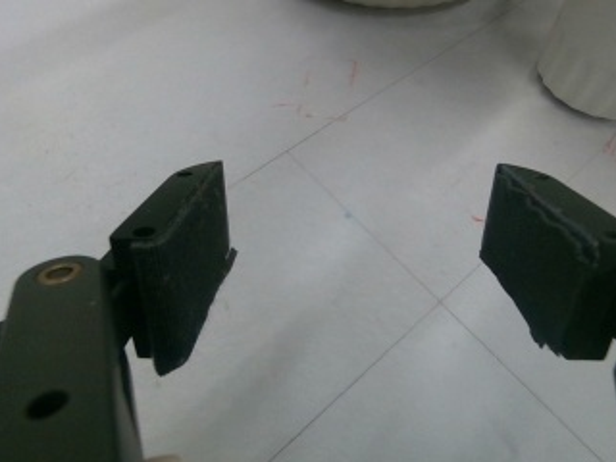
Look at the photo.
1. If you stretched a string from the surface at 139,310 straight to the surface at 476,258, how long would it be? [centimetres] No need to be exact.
13 centimetres
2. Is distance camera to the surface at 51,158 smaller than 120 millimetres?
nope
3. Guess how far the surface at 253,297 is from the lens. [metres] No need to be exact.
0.16 metres
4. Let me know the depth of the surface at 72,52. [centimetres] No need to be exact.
22 centimetres
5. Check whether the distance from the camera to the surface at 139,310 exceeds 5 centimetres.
yep
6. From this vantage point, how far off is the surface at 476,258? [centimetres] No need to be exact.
16 centimetres
